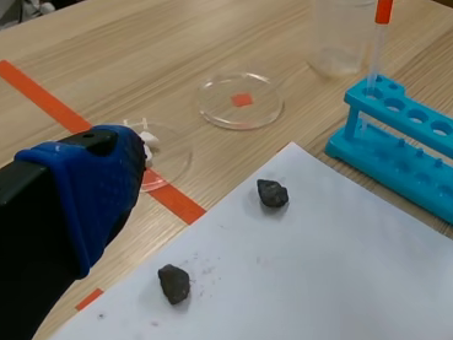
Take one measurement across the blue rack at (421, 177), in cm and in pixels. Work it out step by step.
Real size ≈ 7.6 cm
Edges: (402, 194), (446, 116)
Size in pixels = √((446 − 402)² + (194 − 116)²) = 90 px
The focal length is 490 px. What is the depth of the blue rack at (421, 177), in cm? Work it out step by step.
Depth = focal length × real size / size in pixels = 490 × 7.6 / 90 = 41.4 cm
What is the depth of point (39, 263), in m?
0.085
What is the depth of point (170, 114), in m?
0.486
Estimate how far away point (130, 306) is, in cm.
32.9
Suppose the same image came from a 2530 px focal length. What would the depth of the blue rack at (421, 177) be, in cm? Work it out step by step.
Depth = focal length × real size / size in pixels = 2530 × 7.6 / 90 = 213.6 cm
